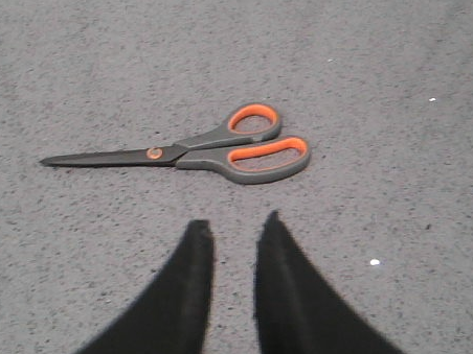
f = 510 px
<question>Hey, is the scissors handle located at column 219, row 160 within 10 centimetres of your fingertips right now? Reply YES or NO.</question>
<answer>NO</answer>
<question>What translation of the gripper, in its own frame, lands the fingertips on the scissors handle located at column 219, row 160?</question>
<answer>left by 1.0 centimetres; down by 9.6 centimetres; forward by 24.7 centimetres</answer>
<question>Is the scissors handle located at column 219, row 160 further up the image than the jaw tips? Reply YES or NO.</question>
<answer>YES</answer>
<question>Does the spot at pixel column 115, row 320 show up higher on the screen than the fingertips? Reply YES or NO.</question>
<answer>NO</answer>
